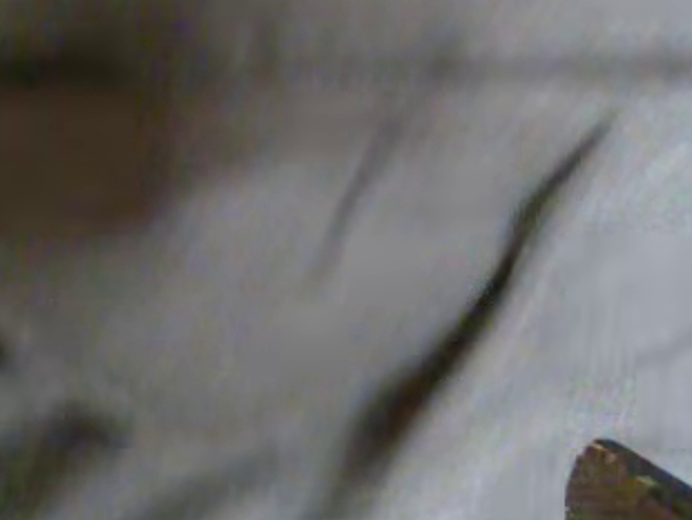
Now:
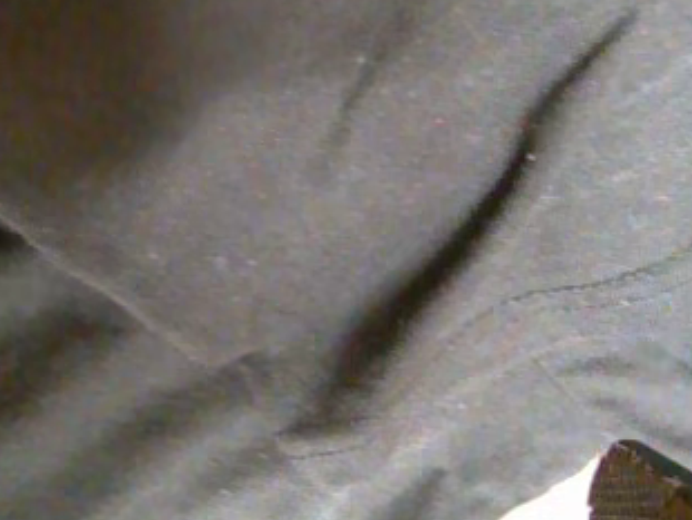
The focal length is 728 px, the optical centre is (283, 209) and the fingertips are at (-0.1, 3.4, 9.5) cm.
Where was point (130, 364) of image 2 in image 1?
[142, 463]
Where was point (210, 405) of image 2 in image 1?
[222, 499]
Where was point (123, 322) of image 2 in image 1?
[132, 423]
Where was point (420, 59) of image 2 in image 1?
[411, 163]
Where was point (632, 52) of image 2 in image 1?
[619, 149]
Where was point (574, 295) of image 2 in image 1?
[578, 382]
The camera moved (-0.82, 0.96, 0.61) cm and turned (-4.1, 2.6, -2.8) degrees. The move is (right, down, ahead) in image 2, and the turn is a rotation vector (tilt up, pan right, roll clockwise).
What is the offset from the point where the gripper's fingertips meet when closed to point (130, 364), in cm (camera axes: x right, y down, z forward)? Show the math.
Same point in image 1: (142, 463)
Lens distortion: small
With the camera's turn undone = (142, 463) rotated by (4.1, -2.6, 2.8) degrees = (100, 400)
Disparity in y = 400 - 364 = 36 px
Pixels from centre = 400 - 209 = 191 px
Depth = (focal length × move down - pixels from centre × move ahead) / disparity = (728 × 0.96 - 191 × 0.61) / 36 = (698.88 - 116.51) / 36 = 582.37 / 36 = 16.2 cm
Right of the camera = (x - centre x) × depth / focal length = (130 - 283) × 16.2 / 728 = -3.4 cm
Down from the camera = (y - centre y) × depth / focal length = (364 - 209) × 16.2 / 728 = 3.4 cm
Offset = (right, down, depth) - fingertips = (-3.4, 3.4, 16.2) - (-0.1, 3.4, 9.5) = (-3.3, 0.0, 6.7) cm
Would the fingertips close on that exact spot? no
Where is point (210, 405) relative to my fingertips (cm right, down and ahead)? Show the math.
Same point in image 1: (222, 499)
Lens distortion: small
With the camera's turn undone = (222, 499) rotated by (4.1, -2.6, 2.8) degrees = (178, 438)
Disparity in y = 438 - 405 = 33 px
Pixels from centre = 438 - 209 = 229 px
Depth = (focal length × move down - pixels from centre × move ahead) / disparity = (728 × 0.96 - 229 × 0.61) / 33 = (698.88 - 139.69) / 33 = 559.19 / 33 = 16.9 cm
Right of the camera = (x - centre x) × depth / focal length = (210 - 283) × 16.9 / 728 = -1.7 cm
Down from the camera = (y - centre y) × depth / focal length = (405 - 209) × 16.9 / 728 = 4.5 cm
Offset = (right, down, depth) - fingertips = (-1.7, 4.5, 16.9) - (-0.1, 3.4, 9.5) = (-1.6, 1.1, 7.4) cm
Would the fingertips close on that exact spot? no
